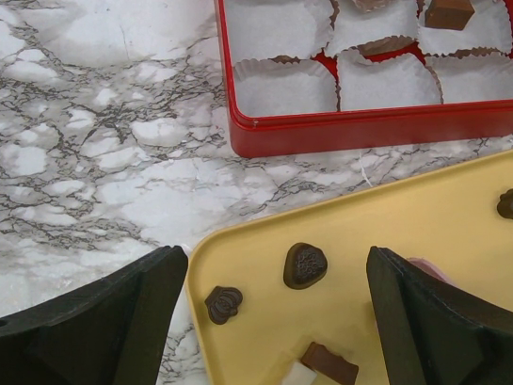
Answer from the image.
Q: To back away from the yellow tray at (439, 216), should the gripper move toward the left or right side of the image?
a: right b: left
A: b: left
Q: Sweeping sideways from the photo's centre, which direction gets you to the edge without ever passing the block at (447, 12), left or right?
a: left b: right
A: a: left
Q: If the yellow tray at (439, 216) gets towed away from the middle of the image, which side goes last, right or left?
a: left b: right
A: a: left
